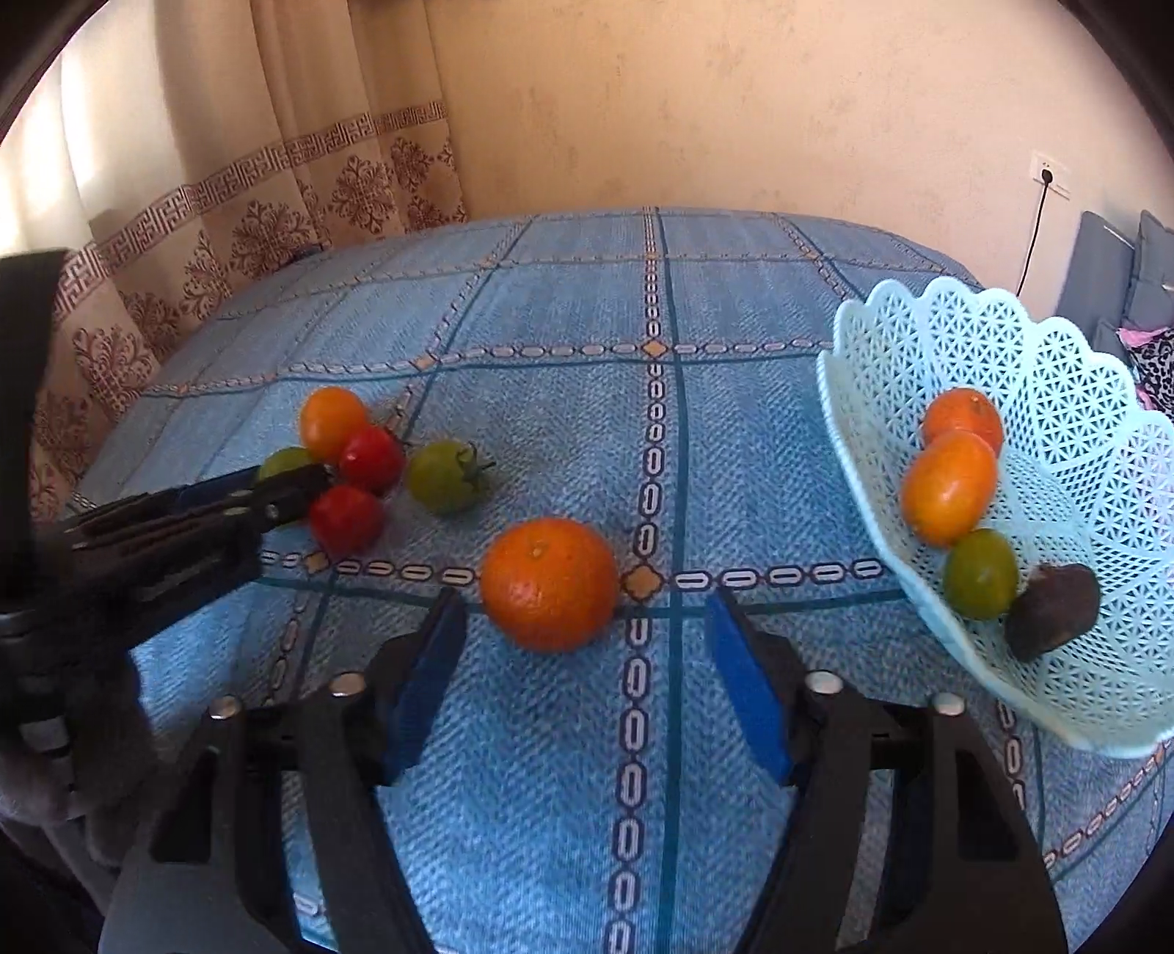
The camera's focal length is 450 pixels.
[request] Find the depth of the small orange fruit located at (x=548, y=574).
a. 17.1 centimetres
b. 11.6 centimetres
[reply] b
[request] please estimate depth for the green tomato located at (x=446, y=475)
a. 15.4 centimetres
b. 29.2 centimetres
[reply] a
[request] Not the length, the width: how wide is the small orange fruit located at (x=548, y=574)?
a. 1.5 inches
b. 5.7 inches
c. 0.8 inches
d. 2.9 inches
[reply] a
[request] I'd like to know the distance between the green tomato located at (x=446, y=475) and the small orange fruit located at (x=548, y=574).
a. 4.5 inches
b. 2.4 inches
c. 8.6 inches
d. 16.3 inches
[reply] b
